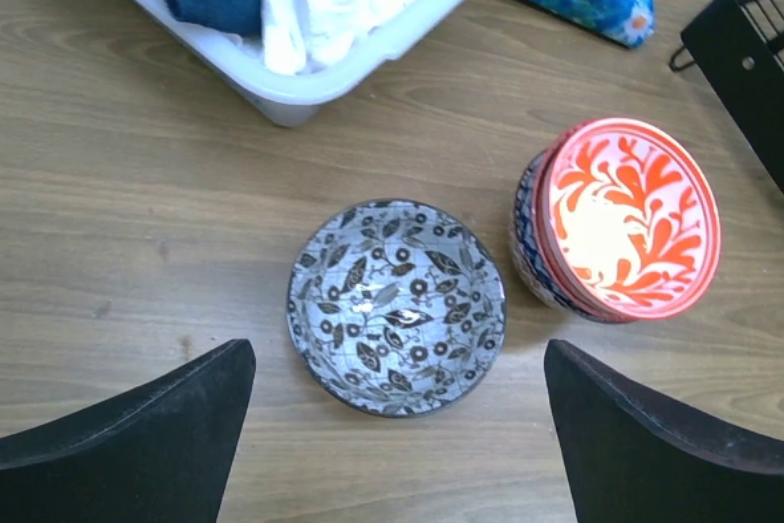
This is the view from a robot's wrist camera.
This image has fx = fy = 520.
What's the left-right separation from the fingertips to the red-orange floral bowl located at (x=630, y=221) (cm)? Format: JSON Use signs: + is right.
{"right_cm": 14.1}
Along the gripper's forward direction, how far do the fingertips have left to the red-orange floral bowl located at (x=630, y=221) (cm)? Format: JSON
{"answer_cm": 16.3}
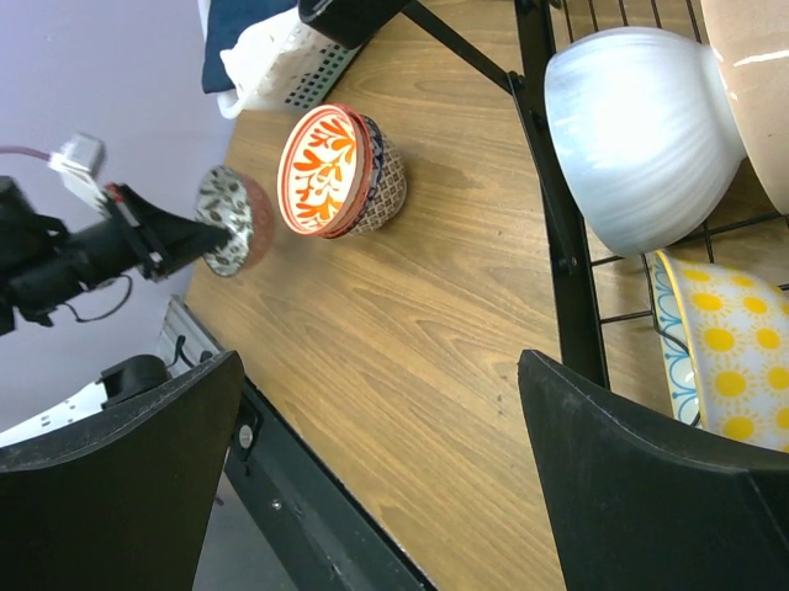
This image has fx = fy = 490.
What's the left-right separation from the fingertips to the tan bowl located at (x=748, y=31) (cm)? Format: JSON Positive means right.
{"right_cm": 13.5}
Along the gripper's forward direction, how far do the fingertips have left to the tan bowl located at (x=748, y=31) (cm)? Format: JSON
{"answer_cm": 10.5}
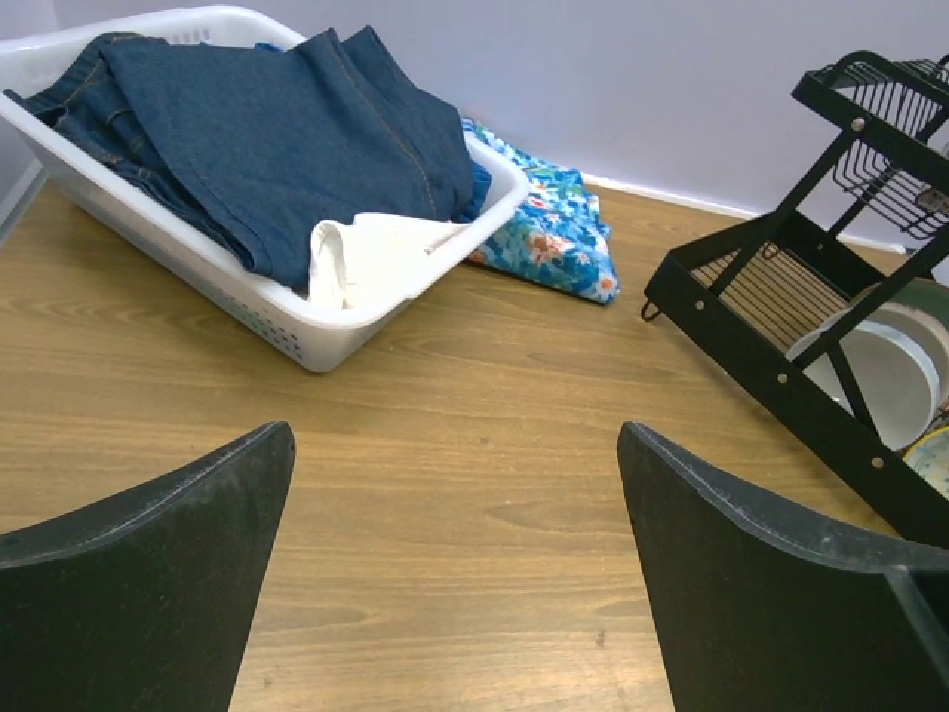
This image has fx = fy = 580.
What's the left-right separation from the fingertips to the blue floral cloth located at (x=555, y=241) (cm)? Format: JSON Count right as positive.
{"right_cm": 8.0}
Along the gripper's forward direction, how far do the fingertips have left to the blue floral cloth located at (x=555, y=241) (cm)? Format: JSON
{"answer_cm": 36.3}
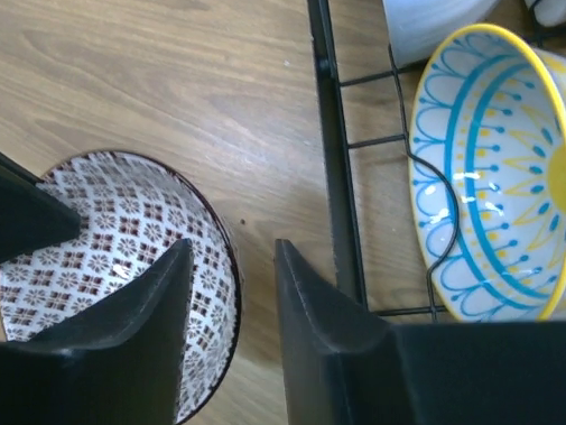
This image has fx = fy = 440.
What's the left-right separation from the fingertips to the dish rack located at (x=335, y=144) (cm)? Format: JSON Positive means right.
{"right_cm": 4.7}
Along the gripper's forward direction, how far do the fingertips have left to the beige patterned bowl located at (x=133, y=203) (cm)? Format: JSON
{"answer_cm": 4.4}
